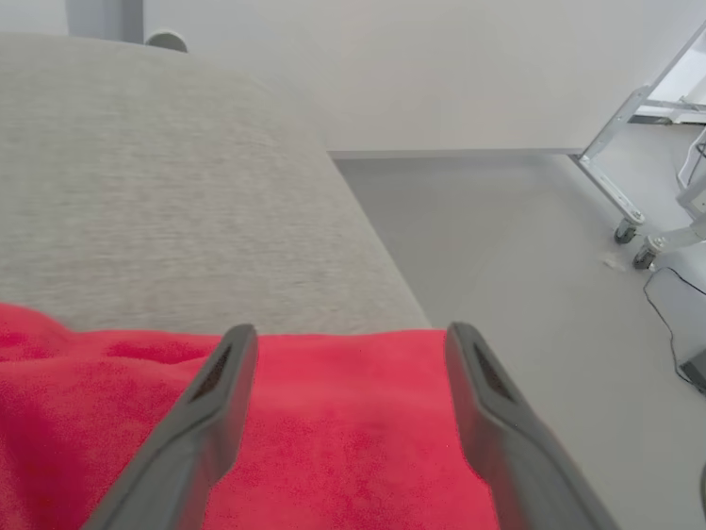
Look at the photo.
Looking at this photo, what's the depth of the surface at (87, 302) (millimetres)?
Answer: Roughly 173 mm.
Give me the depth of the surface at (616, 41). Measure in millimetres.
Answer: Roughly 802 mm.
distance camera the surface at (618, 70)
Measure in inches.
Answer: Roughly 34.0 in.
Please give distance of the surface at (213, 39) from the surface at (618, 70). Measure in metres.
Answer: Roughly 0.726 m.
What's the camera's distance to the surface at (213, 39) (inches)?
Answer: Roughly 20.3 in.
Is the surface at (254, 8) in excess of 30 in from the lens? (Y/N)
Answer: N.
